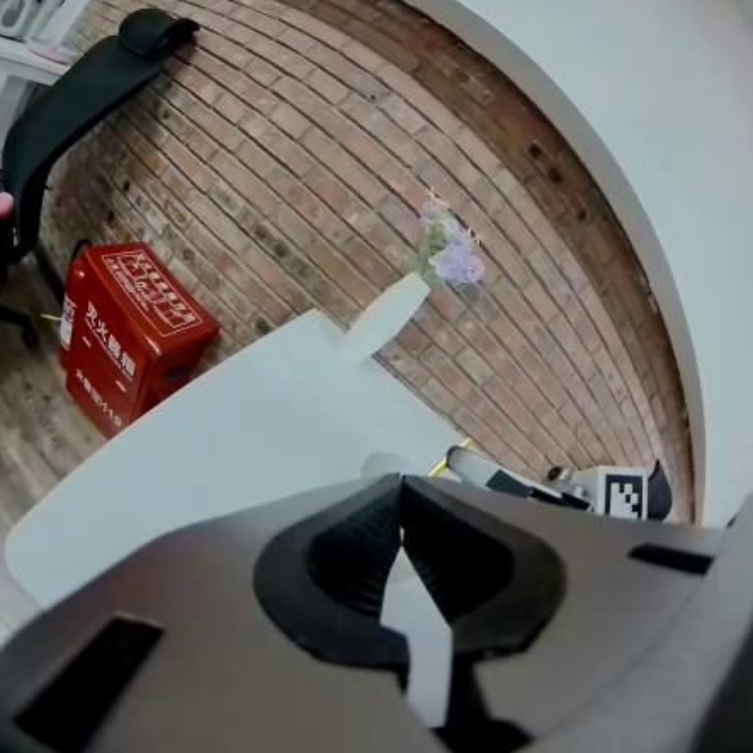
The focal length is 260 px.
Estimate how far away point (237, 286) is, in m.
0.57
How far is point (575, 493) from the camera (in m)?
0.18
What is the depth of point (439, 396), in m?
0.68
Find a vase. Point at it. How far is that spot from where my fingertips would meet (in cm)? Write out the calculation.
Where the fingertips would meet: pixel (420, 468), depth ≈ 11.0 cm
Vase: pixel (391, 310), depth ≈ 46.8 cm
Forward = object depth - fingertip depth = 46.8 - 11.0 = 35.8 cm
Right of the fingertips ≈ -2.8 cm
Down from the fingertips ≈ -12.7 cm
Straight-line distance = √(forward² + right² + down²) = √(35.8² + (-2.8)² + (-12.7)²) = 38.1 cm
